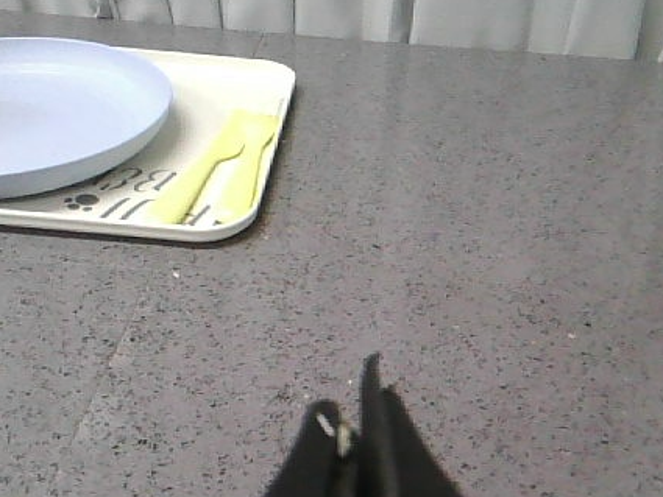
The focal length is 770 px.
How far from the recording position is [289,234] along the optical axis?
18.12 inches

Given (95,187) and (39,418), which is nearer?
(39,418)

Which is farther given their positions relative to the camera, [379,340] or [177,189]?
[177,189]

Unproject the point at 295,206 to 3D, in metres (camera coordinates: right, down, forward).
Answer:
(-0.023, -0.027, 0.487)

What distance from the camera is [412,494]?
0.084m

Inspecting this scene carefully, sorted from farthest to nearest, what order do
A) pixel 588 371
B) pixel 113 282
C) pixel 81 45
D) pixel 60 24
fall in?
pixel 60 24 > pixel 81 45 > pixel 113 282 > pixel 588 371

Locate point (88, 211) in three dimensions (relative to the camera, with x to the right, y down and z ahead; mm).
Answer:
(-146, -22, 465)

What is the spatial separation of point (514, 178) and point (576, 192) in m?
0.043

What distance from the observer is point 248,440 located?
12.85 inches

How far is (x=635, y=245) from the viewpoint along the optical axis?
1.541 feet

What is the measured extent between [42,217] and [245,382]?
0.170m

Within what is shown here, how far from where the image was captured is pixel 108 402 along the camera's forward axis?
33.9 cm

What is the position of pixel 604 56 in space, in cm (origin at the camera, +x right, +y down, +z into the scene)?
(26.3, -18.5, 74.0)

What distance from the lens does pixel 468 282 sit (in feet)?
1.408

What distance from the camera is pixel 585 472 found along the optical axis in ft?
1.060

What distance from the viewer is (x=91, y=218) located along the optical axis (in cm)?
43.8

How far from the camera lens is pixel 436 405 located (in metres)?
0.350

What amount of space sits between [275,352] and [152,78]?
0.958ft

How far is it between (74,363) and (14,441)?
47 mm

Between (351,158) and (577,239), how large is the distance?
0.547 feet

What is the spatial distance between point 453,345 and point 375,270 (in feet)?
0.233

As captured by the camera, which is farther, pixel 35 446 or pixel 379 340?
pixel 379 340

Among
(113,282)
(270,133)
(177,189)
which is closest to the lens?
(113,282)
